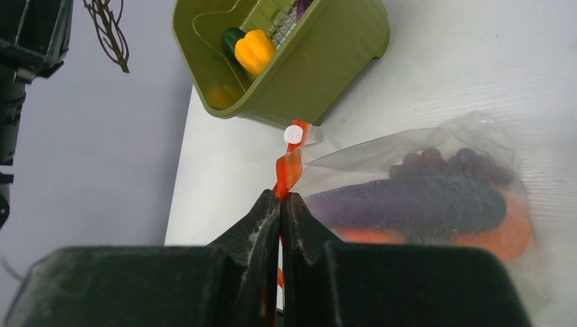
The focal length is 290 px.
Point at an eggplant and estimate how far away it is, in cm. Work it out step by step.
Location: (427, 206)
Opposite edges: (404, 231), (406, 177)
Apparent size = sqrt((406 - 404)^2 + (231 - 177)^2) = 54 px
Real size: about 6.9 cm
Depth = focal length * real size / apparent size = 290 * 6.9 / 54 = 37.1 cm
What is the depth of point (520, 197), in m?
0.293
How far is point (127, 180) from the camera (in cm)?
73.3
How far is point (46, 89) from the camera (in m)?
0.622
